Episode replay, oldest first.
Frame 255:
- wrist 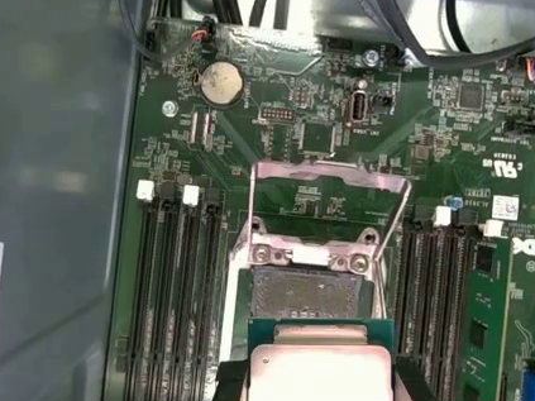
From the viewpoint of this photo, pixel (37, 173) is 156 mm away.
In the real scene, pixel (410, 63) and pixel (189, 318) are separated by 162 mm, point to point.
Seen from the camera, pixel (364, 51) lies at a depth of 242 mm.
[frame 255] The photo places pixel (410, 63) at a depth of 240 mm.
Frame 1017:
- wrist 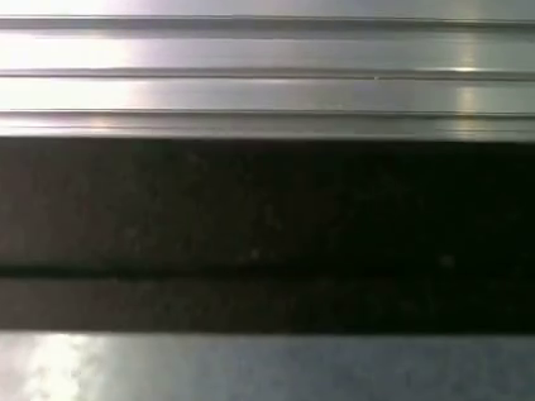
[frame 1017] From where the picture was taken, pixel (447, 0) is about 208 mm away.
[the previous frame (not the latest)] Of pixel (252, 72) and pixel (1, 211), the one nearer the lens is pixel (1, 211).
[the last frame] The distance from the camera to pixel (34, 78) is 216 mm.
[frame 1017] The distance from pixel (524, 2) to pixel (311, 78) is 98 mm.
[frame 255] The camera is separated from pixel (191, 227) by 239 mm.
